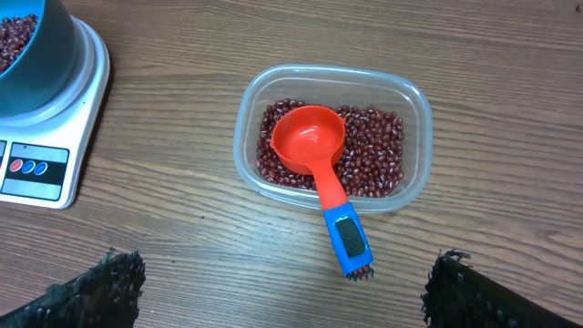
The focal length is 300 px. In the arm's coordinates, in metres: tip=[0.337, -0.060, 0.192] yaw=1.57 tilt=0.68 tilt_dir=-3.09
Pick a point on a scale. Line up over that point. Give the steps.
Scale: pixel (46, 135)
Spot straight below the gripper: (297, 249)
Gap right in the picture ≈ -0.270 m
Gap up in the picture ≈ 0.114 m
Picture right, in the arm's axes = (cos(yaw), sin(yaw)) = (cos(1.57), sin(1.57)) = (0.001, 1.000)
Picture up, in the arm's axes = (-sin(yaw), cos(yaw)) = (-1.000, 0.001)
Move = gap right × picture right + gap up × picture up = -0.270 × (0.001, 1.000) + 0.114 × (-1.000, 0.001) = (-0.114, -0.270) m
New position = tip + move = (0.337, -0.060) + (-0.114, -0.270) = (0.223, -0.330) m
Distance to move = √((-0.114)² + (-0.270)²) = 0.293 m
Lined up to begin with (within 0.02 m)? 0.293 ≥ 0.02, so no
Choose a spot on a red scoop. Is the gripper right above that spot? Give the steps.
Red scoop: pixel (308, 131)
Spot straight below the gripper: (297, 249)
Gap right in the picture ≈ 0.010 m
Gap up in the picture ≈ 0.110 m
Picture right, in the arm's axes = (cos(yaw), sin(yaw)) = (cos(1.57), sin(1.57)) = (0.001, 1.000)
Picture up, in the arm's axes = (-sin(yaw), cos(yaw)) = (-1.000, 0.001)
Move = gap right × picture right + gap up × picture up = 0.010 × (0.001, 1.000) + 0.110 × (-1.000, 0.001) = (-0.110, 0.010) m
New position = tip + move = (0.337, -0.060) + (-0.110, 0.010) = (0.227, -0.050) m
Distance to move = √((-0.110)² + 0.010²) = 0.110 m
Lined up (within 0.02 m)? 0.110 ≥ 0.02, so no
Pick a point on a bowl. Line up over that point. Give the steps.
Bowl: pixel (331, 86)
Spot straight below the gripper: (297, 249)
Gap right in the picture ≈ 0.030 m
Gap up in the picture ≈ 0.144 m
Picture right, in the arm's axes = (cos(yaw), sin(yaw)) = (cos(1.57), sin(1.57)) = (0.001, 1.000)
Picture up, in the arm's axes = (-sin(yaw), cos(yaw)) = (-1.000, 0.001)
Move = gap right × picture right + gap up × picture up = 0.030 × (0.001, 1.000) + 0.144 × (-1.000, 0.001) = (-0.144, 0.030) m
New position = tip + move = (0.337, -0.060) + (-0.144, 0.030) = (0.193, -0.030) m
Distance to move = √((-0.144)² + 0.030²) = 0.147 m
Lined up to begin with (within 0.02 m)? 0.147 ≥ 0.02, so no
